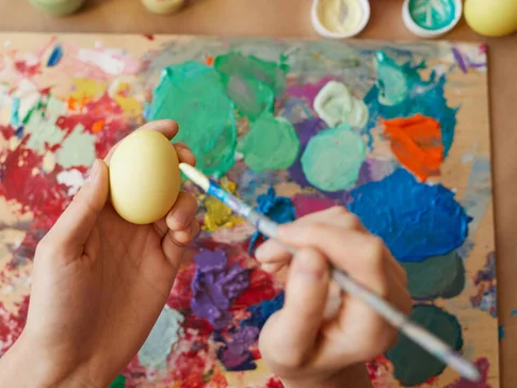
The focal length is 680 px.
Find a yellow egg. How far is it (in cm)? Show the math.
Location: (144, 177)
Edge pixels: (140, 223), (148, 130)
Size in pixels = sqrt((148 - 140)**2 + (223 - 130)**2) = 93 px
Real size ~ 6.2 cm
Depth = focal length * real size / size in pixels = 680 * 6.2 / 93 = 45.3 cm
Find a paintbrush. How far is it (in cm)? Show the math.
Location: (341, 280)
Edge pixels: (179, 165), (478, 376)
Size in pixels = sqrt((478 - 179)**2 + (376 - 165)**2) = 366 px
Real size ~ 18.2 cm
Depth = focal length * real size / size in pixels = 680 * 18.2 / 366 = 33.8 cm
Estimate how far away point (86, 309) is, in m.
0.456
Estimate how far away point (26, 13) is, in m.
0.616
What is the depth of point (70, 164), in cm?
59.0
